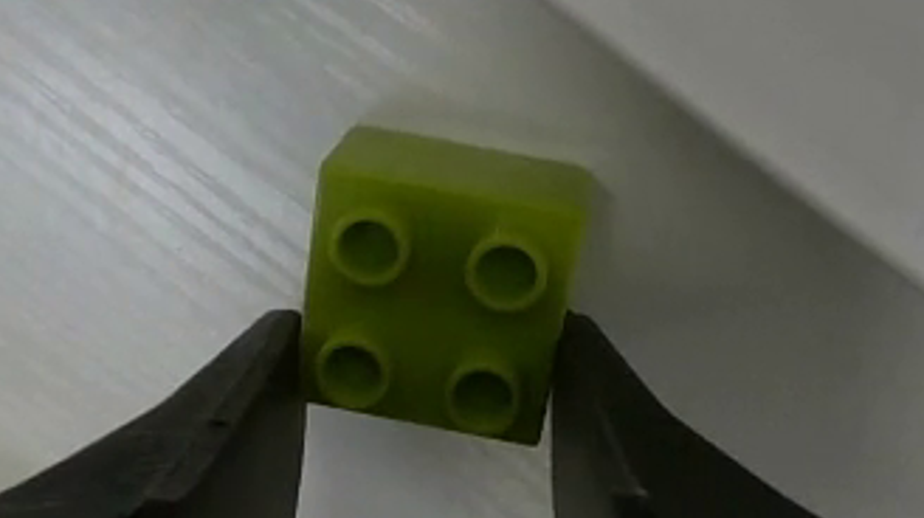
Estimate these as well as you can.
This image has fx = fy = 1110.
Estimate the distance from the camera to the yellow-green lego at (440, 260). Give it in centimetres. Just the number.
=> 13
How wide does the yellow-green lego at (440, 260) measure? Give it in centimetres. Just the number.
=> 3
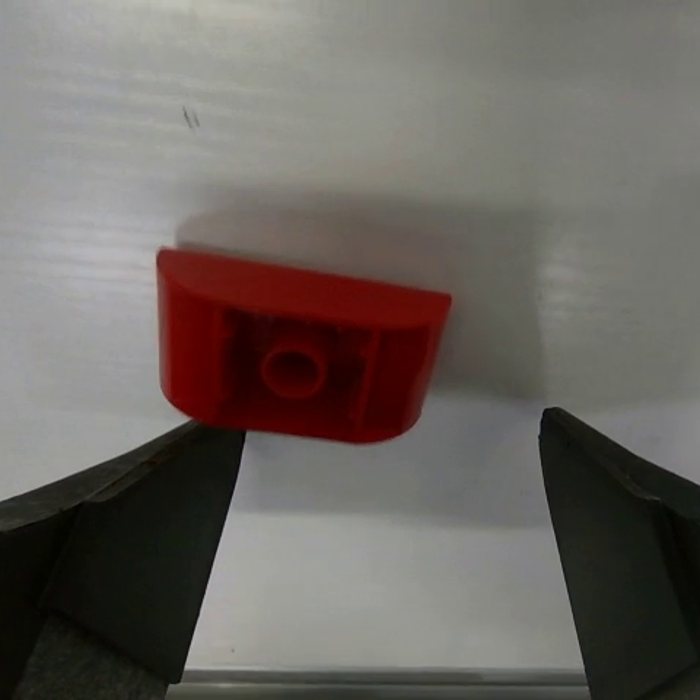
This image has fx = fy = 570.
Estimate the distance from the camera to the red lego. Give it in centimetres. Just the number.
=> 11
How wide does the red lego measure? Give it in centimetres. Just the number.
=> 3
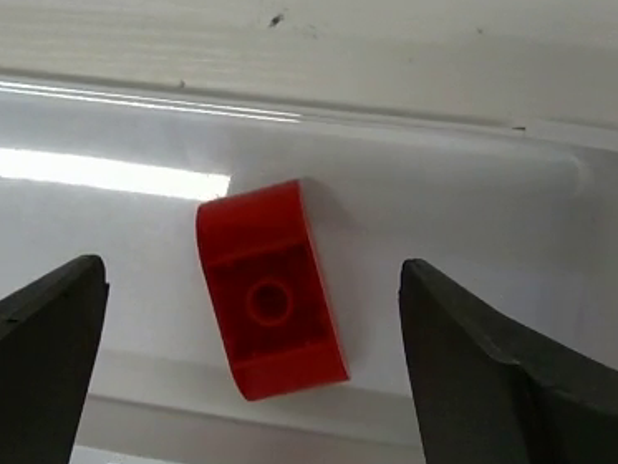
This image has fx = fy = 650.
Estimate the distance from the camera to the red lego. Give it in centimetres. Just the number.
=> 18
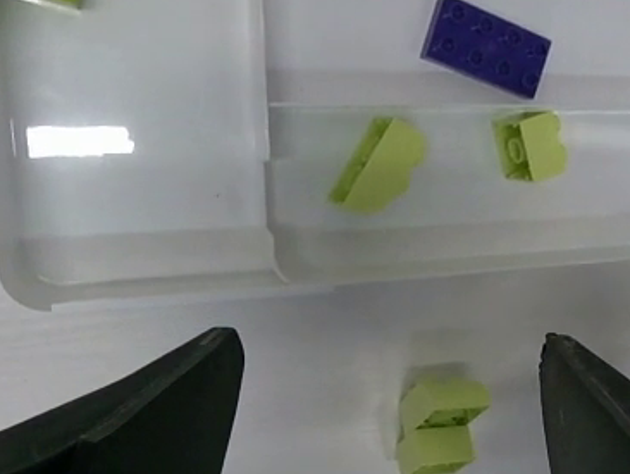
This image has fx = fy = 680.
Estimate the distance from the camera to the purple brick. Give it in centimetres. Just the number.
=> 33
